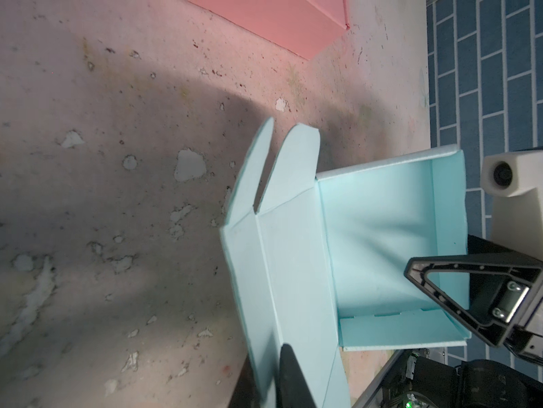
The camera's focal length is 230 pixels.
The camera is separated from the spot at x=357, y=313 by 0.232 m.
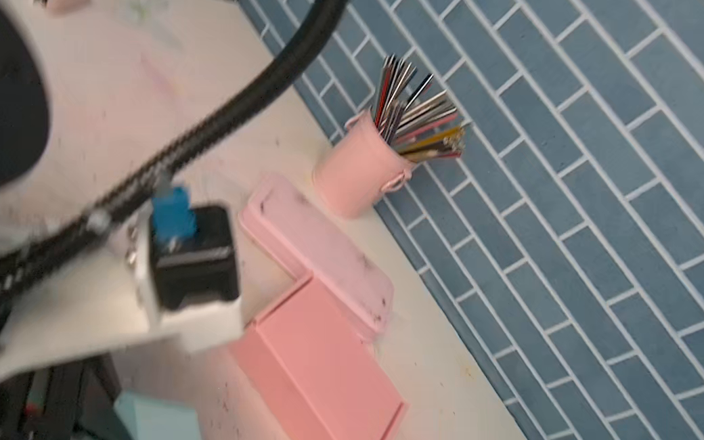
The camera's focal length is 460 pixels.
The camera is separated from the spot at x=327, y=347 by 0.412 m.
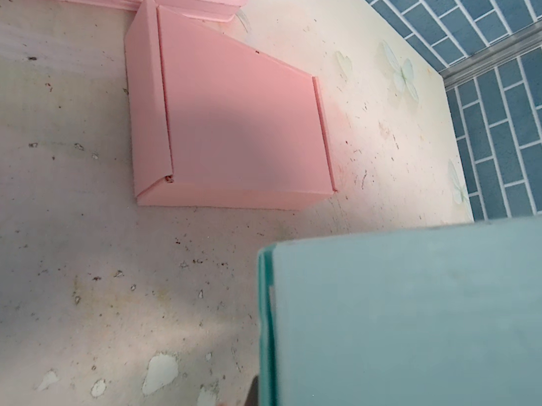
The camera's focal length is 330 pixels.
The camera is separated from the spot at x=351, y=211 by 0.358 m.
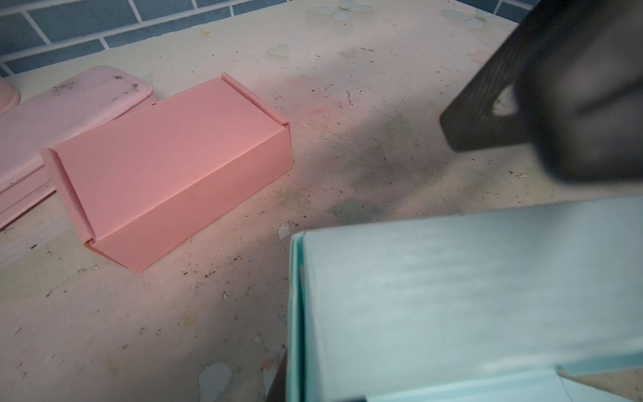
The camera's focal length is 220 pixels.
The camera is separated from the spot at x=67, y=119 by 0.207 m.
